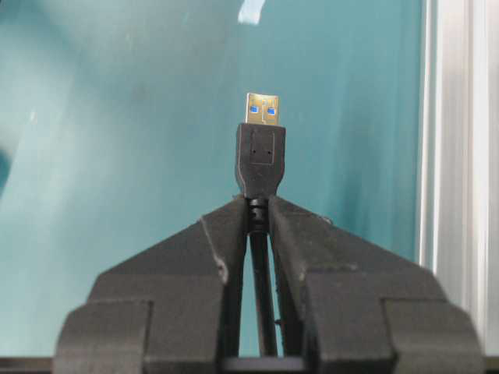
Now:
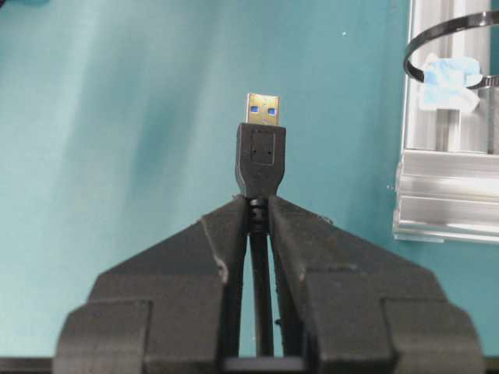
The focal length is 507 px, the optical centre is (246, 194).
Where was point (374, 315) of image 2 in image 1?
on the gripper
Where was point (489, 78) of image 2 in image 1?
out of view
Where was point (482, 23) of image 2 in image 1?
out of view
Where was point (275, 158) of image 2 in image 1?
moved
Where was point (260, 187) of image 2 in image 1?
moved
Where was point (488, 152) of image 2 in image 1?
out of view
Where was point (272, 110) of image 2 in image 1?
moved
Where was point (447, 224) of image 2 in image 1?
out of view
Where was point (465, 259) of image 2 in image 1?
out of view
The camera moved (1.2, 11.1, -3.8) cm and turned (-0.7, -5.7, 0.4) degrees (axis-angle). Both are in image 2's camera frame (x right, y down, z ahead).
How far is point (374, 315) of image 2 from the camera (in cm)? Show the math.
Match in image 1: it moves with the camera, so can't triangulate
Depth by eye: about 7.2 cm
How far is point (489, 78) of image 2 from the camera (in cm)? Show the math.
Match in image 1: out of view, so can't triangulate
Depth by eye: about 18.6 cm
